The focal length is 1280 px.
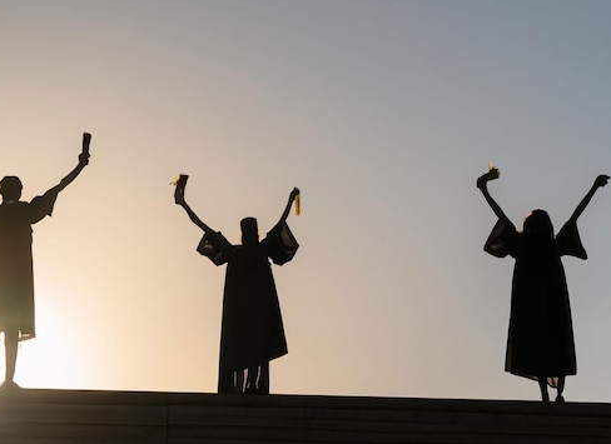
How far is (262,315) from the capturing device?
503 inches

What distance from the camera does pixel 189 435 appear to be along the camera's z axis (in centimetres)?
939

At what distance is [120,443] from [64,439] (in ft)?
1.33

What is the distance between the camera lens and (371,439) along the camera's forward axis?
376 inches

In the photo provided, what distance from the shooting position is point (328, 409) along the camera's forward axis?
971 centimetres

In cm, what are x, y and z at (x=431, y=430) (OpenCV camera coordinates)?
(95, 158, 972)

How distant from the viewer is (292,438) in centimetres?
948

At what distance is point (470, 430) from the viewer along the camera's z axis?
9.80 m

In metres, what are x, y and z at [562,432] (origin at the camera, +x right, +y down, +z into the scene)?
(1.97, 1.61, 9.87)

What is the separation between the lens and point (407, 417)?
32.0 feet

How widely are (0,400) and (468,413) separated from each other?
3531 millimetres

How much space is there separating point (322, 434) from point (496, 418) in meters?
1.39

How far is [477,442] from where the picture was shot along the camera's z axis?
9.74m

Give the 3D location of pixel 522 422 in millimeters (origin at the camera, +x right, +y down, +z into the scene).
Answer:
(1671, 1542, 9917)

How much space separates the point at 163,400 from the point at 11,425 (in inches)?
44.0

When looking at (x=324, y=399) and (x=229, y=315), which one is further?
(x=229, y=315)

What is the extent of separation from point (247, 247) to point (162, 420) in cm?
376

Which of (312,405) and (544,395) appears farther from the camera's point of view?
(544,395)

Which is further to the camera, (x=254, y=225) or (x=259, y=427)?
(x=254, y=225)

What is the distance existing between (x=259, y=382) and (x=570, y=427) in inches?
153

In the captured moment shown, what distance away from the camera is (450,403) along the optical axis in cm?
987
